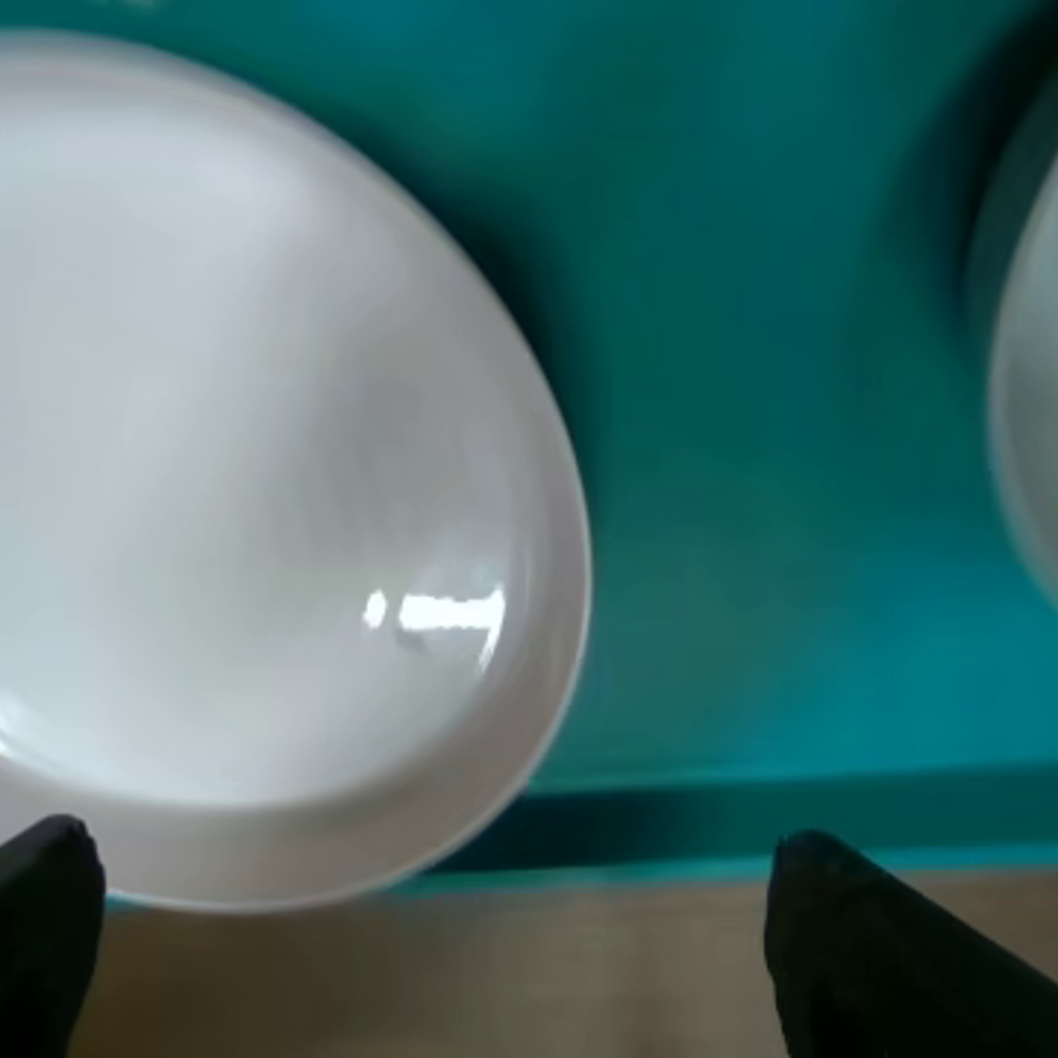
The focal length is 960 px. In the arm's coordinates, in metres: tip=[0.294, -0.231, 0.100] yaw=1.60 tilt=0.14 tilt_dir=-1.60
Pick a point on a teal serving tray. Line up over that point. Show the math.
Teal serving tray: pixel (700, 163)
Where the gripper would land: (507, 489)
Error right in the image ≈ 0.030 m
Error up in the image ≈ 0.059 m
Image right, in the arm's axes = (cos(yaw), sin(yaw)) = (cos(1.60), sin(1.60)) = (-0.029, 1.000)
Image up, in the arm's axes = (-sin(yaw), cos(yaw)) = (-1.000, -0.029)
Move = error right × image right + error up × image up = 0.030 × (-0.029, 1.000) + 0.059 × (-1.000, -0.029) = (-0.060, 0.028) m
Goal = tip + move = (0.294, -0.231) + (-0.060, 0.028) = (0.234, -0.203) m
Length of the move = √((-0.060)² + 0.028²) = 0.066 m
Lined up to begin with (within 0.02 m)? 0.066 ≥ 0.02, so no
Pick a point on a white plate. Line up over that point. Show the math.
White plate: pixel (119, 454)
Where the gripper would land: (507, 489)
Error right in the image ≈ -0.080 m
Error up in the image ≈ 0.001 m
Image right, in the arm's axes = (cos(yaw), sin(yaw)) = (cos(1.60), sin(1.60)) = (-0.029, 1.000)
Image up, in the arm's axes = (-sin(yaw), cos(yaw)) = (-1.000, -0.029)
Move = error right × image right + error up × image up = -0.080 × (-0.029, 1.000) + 0.001 × (-1.000, -0.029) = (0.001, -0.080) m
Goal = tip + move = (0.294, -0.231) + (0.001, -0.080) = (0.295, -0.311) m
Length of the move = √(0.001² + (-0.080)²) = 0.080 m
Lined up to begin with (within 0.02 m)? 0.080 ≥ 0.02, so no
